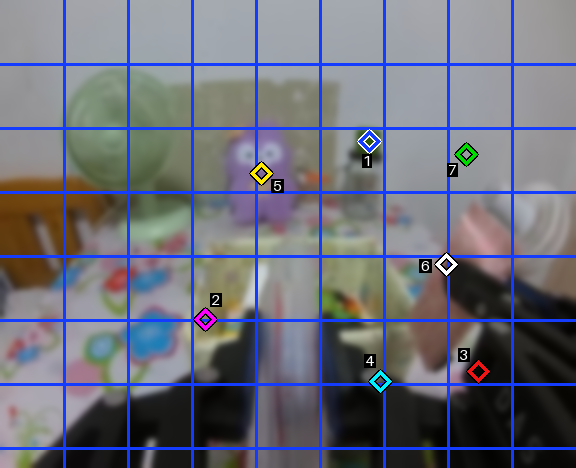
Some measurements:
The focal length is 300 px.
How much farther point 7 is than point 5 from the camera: 0.151 metres.
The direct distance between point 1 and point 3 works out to 0.548 metres.
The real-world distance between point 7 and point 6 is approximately 0.767 metres.
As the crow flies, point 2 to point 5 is 0.382 metres.
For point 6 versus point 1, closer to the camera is point 6.
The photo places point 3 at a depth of 0.063 metres.
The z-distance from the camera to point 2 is 0.248 metres.
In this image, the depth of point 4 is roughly 0.069 metres.
